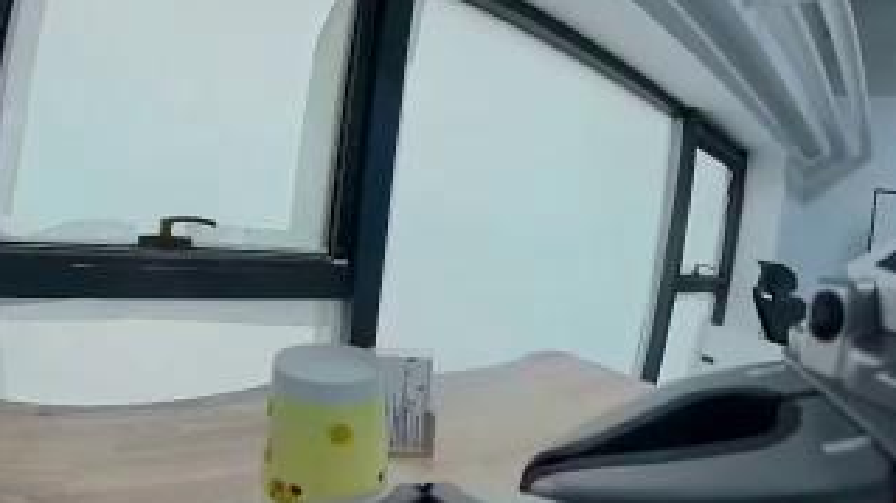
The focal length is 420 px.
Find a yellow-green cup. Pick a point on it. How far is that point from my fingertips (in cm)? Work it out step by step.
Where the fingertips would meet: at (439, 464), depth ≈ 11.0 cm
Yellow-green cup: at (327, 400), depth ≈ 17.8 cm
Forward = object depth − fingertip depth = 17.8 − 11.0 = 6.8 cm
Right of the fingertips ≈ -4.4 cm
Down from the fingertips ≈ 0.4 cm
Distance = √(forward² + right² + down²) = √(6.8² + (-4.4)² + 0.4²) = 8.1 cm
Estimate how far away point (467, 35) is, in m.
1.15
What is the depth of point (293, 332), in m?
1.04
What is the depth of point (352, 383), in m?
0.18
